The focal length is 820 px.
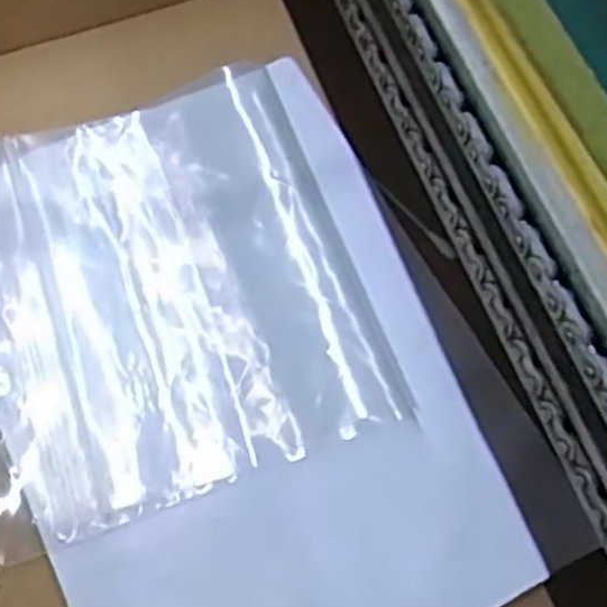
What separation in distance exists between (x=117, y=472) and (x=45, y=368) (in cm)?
4.5

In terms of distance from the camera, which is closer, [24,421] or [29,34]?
[24,421]

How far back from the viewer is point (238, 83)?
0.341 m

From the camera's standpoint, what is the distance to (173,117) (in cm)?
33.3

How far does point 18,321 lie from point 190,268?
0.064 meters

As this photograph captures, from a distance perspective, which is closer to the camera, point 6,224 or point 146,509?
point 146,509

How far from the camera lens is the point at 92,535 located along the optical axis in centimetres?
26.5

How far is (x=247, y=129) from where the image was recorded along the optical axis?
326 millimetres

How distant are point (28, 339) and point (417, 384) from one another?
138 mm

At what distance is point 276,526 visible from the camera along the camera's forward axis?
0.268 m

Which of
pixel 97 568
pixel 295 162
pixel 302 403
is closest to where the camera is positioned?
pixel 97 568

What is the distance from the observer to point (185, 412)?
0.285 metres

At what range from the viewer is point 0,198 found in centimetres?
30.6

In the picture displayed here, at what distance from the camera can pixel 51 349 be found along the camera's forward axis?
28.4cm

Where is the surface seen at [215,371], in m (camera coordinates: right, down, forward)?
(-0.031, 0.024, 0.292)

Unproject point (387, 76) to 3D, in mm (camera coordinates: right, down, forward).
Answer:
(28, -75, 272)

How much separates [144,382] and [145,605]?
0.074m

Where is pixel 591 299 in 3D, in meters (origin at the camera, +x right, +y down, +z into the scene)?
(0.070, -0.001, 0.202)

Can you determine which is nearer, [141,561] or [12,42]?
[141,561]

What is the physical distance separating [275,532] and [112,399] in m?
0.071

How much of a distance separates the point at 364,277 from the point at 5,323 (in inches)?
5.11

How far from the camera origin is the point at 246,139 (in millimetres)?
324

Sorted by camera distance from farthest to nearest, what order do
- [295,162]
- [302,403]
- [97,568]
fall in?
[295,162]
[302,403]
[97,568]
